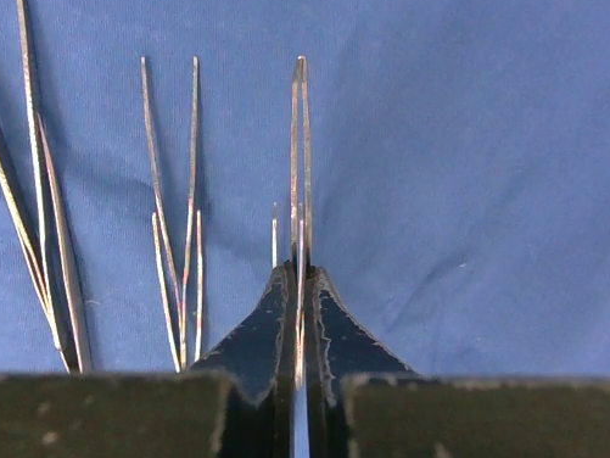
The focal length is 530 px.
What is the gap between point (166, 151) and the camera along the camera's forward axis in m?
0.167

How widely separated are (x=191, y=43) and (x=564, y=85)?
4.93 inches

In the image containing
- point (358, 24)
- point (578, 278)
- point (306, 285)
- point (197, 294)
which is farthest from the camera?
point (578, 278)

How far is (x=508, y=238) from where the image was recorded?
19.4 cm

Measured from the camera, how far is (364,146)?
17.6 cm

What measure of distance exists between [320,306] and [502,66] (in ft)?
0.372

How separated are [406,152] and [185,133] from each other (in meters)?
0.073

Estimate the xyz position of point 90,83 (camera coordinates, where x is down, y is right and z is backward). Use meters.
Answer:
(-0.044, -0.065, -0.158)

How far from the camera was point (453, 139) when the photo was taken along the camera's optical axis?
0.179 meters

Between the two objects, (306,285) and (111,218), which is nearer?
(306,285)

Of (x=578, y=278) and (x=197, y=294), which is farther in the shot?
(x=578, y=278)

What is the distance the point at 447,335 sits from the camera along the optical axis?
0.668 feet

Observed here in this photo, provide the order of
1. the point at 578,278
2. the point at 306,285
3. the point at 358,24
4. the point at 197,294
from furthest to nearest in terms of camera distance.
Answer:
the point at 578,278, the point at 197,294, the point at 358,24, the point at 306,285

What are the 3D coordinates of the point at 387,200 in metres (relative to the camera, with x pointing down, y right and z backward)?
(-0.010, 0.029, -0.183)

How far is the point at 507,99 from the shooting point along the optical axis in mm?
177

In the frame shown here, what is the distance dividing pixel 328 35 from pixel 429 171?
57 millimetres

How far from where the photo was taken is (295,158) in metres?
0.173

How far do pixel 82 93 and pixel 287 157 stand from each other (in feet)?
0.217

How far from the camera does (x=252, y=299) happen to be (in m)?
0.188

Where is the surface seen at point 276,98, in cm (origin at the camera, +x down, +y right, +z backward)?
(-4.2, -0.9, -16.7)

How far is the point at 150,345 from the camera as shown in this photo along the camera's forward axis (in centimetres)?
18.8

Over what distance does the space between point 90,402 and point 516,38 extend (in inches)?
6.97
